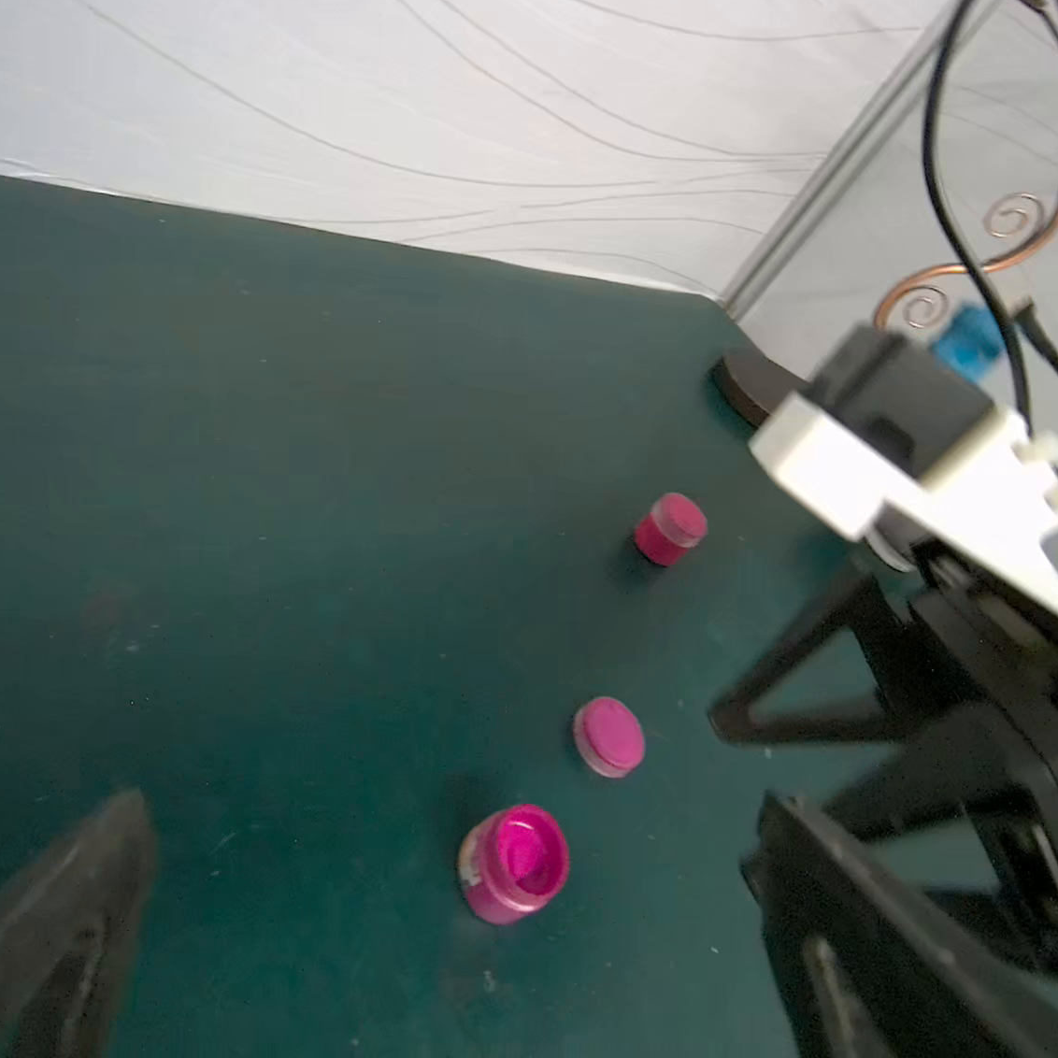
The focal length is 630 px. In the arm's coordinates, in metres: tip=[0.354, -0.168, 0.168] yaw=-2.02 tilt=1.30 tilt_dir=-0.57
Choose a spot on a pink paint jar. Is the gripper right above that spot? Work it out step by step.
Pink paint jar: at (514, 850)
Spot straight below the gripper: (251, 1010)
Offset right in the picture ≈ 0.082 m
Offset up in the picture ≈ 0.046 m
Picture right, in the arm's axes = (cos(yaw), sin(yaw)) = (cos(-2.02), sin(-2.02)) = (-0.434, -0.901)
Picture up, in the arm's axes = (-sin(yaw), cos(yaw)) = (0.901, -0.434)
Move = offset right × picture right + offset up × picture up = 0.082 × (-0.434, -0.901) + 0.046 × (0.901, -0.434) = (0.006, -0.094) m
New position = tip + move = (0.354, -0.168) + (0.006, -0.094) = (0.360, -0.262) m
Length of the move = √(0.006² + (-0.094)²) = 0.094 m
Lined up (within 0.02 m)? 0.094 ≥ 0.02, so no
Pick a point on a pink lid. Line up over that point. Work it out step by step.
Pink lid: at (608, 733)
Spot straight below the gripper: (251, 1010)
Offset right in the picture ≈ 0.142 m
Offset up in the picture ≈ 0.105 m
Picture right, in the arm's axes = (cos(yaw), sin(yaw)) = (cos(-2.02), sin(-2.02)) = (-0.434, -0.901)
Picture up, in the arm's axes = (-sin(yaw), cos(yaw)) = (0.901, -0.434)
Move = offset right × picture right + offset up × picture up = 0.142 × (-0.434, -0.901) + 0.105 × (0.901, -0.434) = (0.033, -0.174) m
New position = tip + move = (0.354, -0.168) + (0.033, -0.174) = (0.387, -0.342) m
Length of the move = √(0.033² + (-0.174)²) = 0.177 m
Lined up to begin with (within 0.02 m)? 0.177 ≥ 0.02, so no
